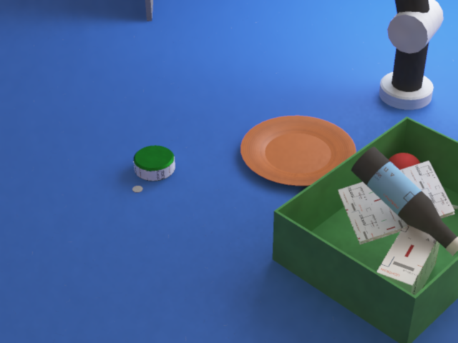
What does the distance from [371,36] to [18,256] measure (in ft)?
3.632

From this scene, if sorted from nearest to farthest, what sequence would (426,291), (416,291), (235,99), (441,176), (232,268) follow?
1. (426,291)
2. (416,291)
3. (232,268)
4. (441,176)
5. (235,99)

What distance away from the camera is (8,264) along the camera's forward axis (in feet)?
5.247

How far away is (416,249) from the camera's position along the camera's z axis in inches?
58.93

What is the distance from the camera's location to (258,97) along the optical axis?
6.634 ft

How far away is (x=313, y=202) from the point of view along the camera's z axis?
1.615m

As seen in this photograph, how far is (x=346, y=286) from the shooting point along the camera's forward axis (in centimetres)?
148.1

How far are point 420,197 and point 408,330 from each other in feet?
0.765

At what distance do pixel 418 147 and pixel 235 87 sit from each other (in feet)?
1.629

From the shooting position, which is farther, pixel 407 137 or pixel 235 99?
pixel 235 99

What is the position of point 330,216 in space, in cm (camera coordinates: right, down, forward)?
(19.9, 8.7, 169.2)

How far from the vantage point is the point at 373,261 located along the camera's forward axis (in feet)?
5.230

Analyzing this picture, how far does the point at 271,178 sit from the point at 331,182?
0.567ft

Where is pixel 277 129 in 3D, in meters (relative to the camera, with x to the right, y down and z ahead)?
(0.106, -0.092, 1.906)

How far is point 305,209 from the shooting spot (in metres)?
1.601

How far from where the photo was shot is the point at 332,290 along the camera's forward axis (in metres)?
1.515

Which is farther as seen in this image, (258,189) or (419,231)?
(258,189)
